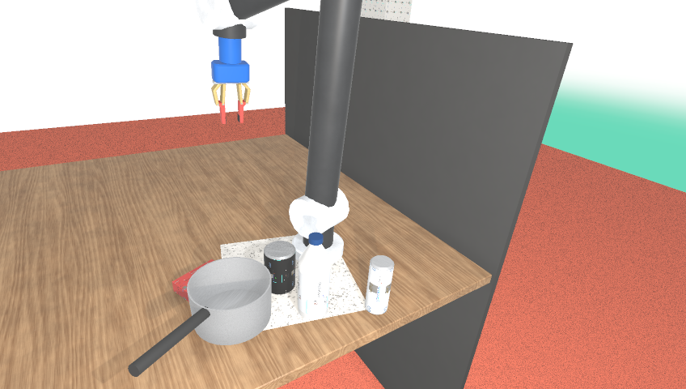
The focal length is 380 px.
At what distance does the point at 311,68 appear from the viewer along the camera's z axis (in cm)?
162.5

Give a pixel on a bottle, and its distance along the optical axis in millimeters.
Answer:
(314, 279), 792 millimeters

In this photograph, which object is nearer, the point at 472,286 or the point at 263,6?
the point at 263,6

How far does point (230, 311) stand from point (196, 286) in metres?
0.144

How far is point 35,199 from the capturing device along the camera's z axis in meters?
1.226

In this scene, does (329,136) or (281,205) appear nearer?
(329,136)

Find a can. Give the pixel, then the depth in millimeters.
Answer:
[378,284], 828 millimeters

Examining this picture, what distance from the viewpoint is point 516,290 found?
228.1 centimetres

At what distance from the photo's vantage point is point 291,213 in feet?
3.268

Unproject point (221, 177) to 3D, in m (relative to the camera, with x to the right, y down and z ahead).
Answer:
(-0.467, -0.064, 1.460)

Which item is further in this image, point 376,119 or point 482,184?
point 376,119

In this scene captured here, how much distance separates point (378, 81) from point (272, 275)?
74.3 centimetres

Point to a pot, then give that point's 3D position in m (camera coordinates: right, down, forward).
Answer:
(220, 293), at (-0.288, 0.233, 0.893)

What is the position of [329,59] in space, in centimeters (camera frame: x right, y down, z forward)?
(-2.8, -27.8, 78.7)

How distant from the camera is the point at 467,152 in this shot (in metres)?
1.023

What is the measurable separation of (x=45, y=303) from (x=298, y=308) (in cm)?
55.3

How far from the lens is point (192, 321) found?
689 mm

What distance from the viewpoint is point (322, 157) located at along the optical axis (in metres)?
0.895

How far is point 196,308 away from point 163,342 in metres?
0.117

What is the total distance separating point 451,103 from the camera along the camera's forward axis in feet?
3.390
